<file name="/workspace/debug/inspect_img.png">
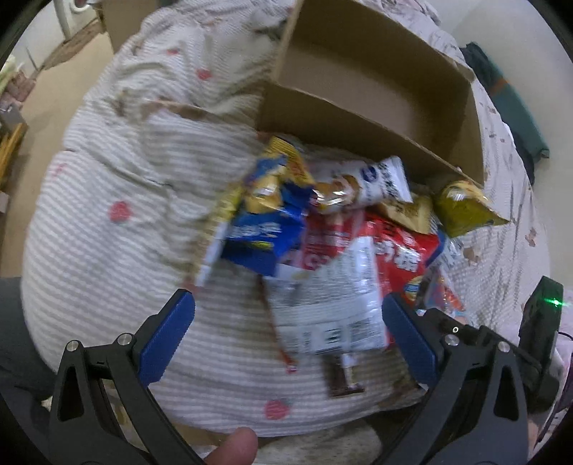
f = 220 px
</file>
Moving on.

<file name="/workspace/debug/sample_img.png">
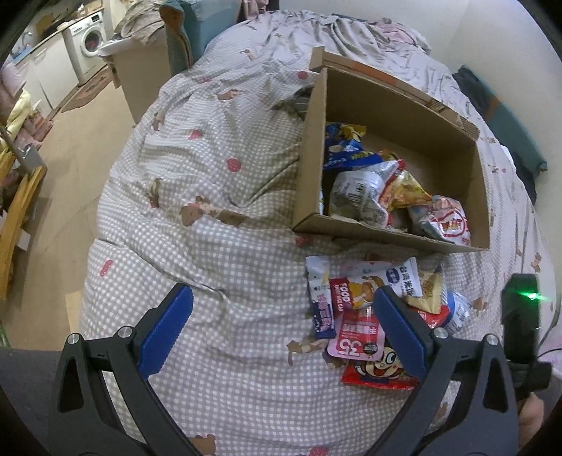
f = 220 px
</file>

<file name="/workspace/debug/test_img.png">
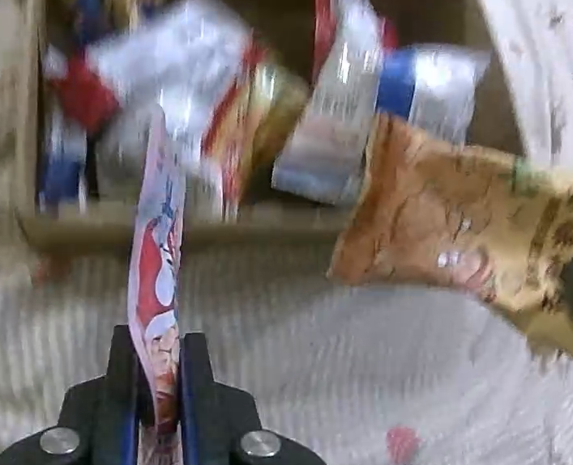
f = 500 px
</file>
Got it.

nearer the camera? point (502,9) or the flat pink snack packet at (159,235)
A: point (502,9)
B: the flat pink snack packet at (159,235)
B
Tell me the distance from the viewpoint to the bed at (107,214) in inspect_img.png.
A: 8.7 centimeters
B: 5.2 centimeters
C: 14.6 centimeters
C
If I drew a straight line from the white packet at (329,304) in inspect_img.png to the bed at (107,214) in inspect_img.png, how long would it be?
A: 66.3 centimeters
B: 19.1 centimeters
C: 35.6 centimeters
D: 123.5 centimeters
B
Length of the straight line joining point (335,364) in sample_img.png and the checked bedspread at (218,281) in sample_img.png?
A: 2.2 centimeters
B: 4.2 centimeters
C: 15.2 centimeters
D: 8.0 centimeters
C
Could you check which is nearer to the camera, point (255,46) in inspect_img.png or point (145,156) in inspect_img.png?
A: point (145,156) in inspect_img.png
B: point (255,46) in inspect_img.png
A
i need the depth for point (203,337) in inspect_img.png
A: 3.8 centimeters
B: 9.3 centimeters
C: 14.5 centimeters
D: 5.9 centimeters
C
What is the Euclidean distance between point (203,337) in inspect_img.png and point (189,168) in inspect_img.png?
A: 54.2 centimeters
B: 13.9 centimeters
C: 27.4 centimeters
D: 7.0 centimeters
B
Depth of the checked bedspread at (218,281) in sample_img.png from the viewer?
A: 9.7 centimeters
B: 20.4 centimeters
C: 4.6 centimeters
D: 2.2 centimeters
B
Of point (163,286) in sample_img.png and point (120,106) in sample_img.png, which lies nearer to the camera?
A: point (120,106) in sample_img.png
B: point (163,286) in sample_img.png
B
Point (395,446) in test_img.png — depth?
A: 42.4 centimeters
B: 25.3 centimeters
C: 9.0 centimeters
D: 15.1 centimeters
B
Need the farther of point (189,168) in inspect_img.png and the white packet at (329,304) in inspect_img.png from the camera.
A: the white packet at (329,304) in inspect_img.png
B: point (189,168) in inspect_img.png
B
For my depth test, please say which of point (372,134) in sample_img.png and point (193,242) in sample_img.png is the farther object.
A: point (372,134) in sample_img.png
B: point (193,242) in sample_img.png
A
